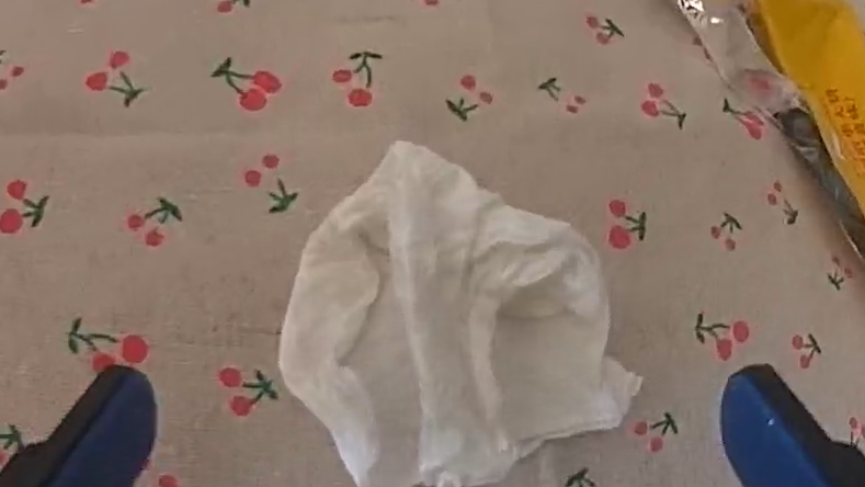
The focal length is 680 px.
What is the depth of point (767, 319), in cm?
17.3
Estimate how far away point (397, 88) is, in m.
0.175
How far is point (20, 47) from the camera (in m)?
0.154
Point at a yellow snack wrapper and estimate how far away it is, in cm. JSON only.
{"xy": [850, 132], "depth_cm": 20.9}
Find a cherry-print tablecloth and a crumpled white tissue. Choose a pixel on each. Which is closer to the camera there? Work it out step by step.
Cherry-print tablecloth: pixel (137, 22), depth ≈ 16.5 cm
Crumpled white tissue: pixel (450, 335), depth ≈ 13.1 cm
Comparison: 13.1 < 16.5
Closer to the camera: crumpled white tissue
